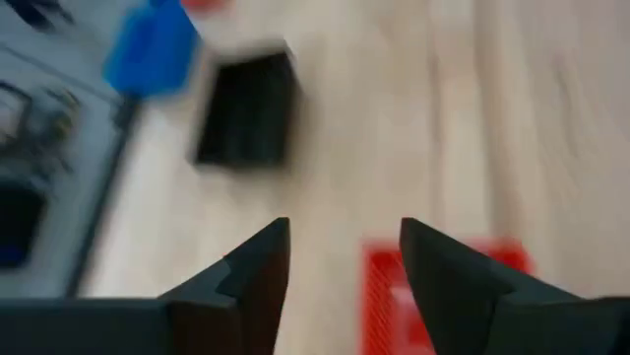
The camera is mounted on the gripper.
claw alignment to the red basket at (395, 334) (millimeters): 57 right / 165 down
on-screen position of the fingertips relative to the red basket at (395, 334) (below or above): above
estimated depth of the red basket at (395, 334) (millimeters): 276
